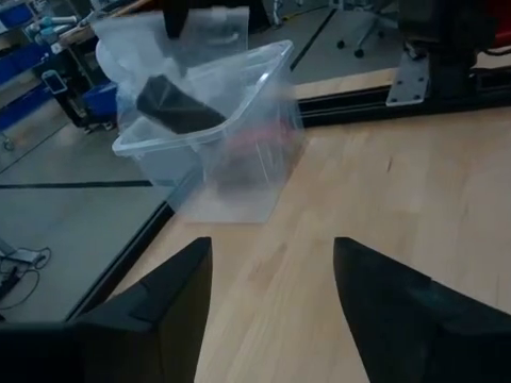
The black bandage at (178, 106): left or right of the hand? left
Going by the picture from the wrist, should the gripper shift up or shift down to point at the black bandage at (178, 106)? up
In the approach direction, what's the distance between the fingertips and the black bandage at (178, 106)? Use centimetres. 29.9
